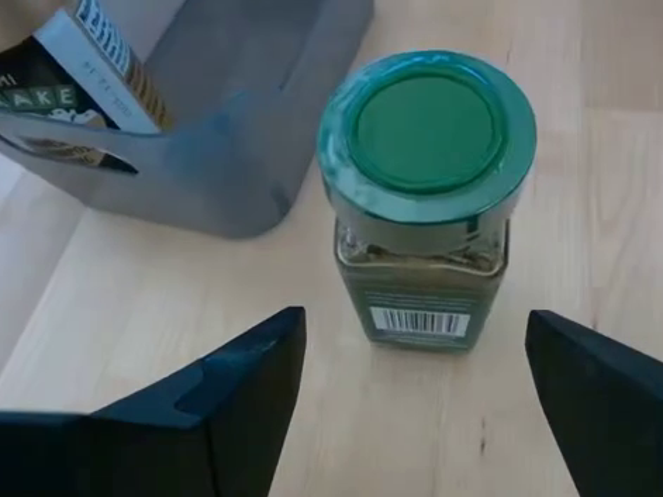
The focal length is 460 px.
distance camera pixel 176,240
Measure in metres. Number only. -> 0.216
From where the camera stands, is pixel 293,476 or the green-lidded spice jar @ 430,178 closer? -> green-lidded spice jar @ 430,178
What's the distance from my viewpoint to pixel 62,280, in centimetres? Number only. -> 21.6
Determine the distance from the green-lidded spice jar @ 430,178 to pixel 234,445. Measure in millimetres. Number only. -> 56
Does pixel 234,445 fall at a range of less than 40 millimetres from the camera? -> no
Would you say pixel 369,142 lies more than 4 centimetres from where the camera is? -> yes
